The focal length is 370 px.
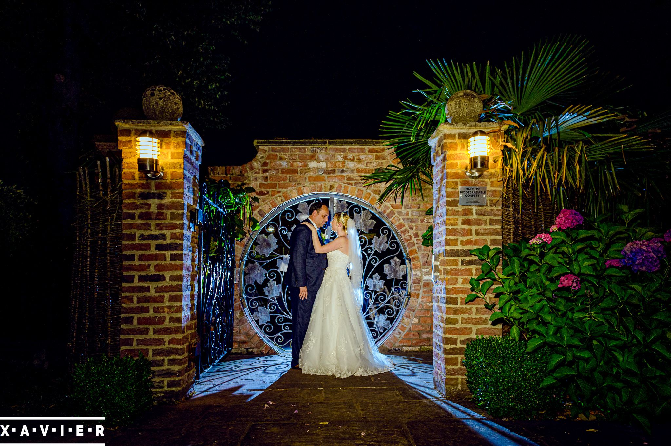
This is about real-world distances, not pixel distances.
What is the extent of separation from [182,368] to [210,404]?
1.40ft

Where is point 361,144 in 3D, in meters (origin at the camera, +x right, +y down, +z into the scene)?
(0.43, -1.30, 6.18)

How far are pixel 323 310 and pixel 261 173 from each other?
8.38ft

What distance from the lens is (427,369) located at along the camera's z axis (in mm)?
4879

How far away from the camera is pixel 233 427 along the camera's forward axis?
2.96 metres

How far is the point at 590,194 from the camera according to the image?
152 inches

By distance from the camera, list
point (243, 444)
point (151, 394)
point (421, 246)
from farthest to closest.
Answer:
point (421, 246), point (151, 394), point (243, 444)

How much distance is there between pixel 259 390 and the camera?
3.93 metres

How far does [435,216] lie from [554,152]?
1276mm

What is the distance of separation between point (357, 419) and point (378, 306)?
309cm

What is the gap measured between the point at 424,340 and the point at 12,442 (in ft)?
16.5

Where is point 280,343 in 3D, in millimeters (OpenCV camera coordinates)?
(-883, 1956, 6062)

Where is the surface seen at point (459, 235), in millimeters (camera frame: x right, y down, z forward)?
(1217, 122, 3676)

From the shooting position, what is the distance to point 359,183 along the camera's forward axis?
6.18m

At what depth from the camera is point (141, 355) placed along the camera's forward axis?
3318 millimetres

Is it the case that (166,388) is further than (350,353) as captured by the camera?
No

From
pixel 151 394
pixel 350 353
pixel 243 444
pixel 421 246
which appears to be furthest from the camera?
pixel 421 246

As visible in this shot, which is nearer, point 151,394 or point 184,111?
point 151,394

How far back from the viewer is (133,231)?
353 cm

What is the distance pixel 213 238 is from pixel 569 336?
4091 millimetres

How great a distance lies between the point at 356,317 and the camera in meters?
4.93

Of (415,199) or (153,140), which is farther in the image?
(415,199)

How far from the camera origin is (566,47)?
530 centimetres
